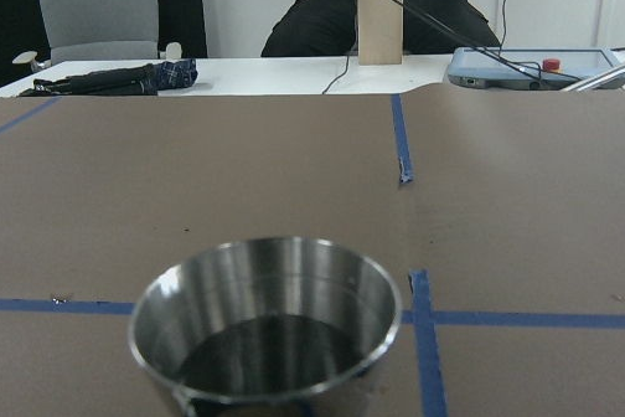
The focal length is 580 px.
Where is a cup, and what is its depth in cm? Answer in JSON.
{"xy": [262, 339], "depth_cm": 12.2}
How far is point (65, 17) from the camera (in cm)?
224.5
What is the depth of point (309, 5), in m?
1.52
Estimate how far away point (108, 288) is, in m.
0.32
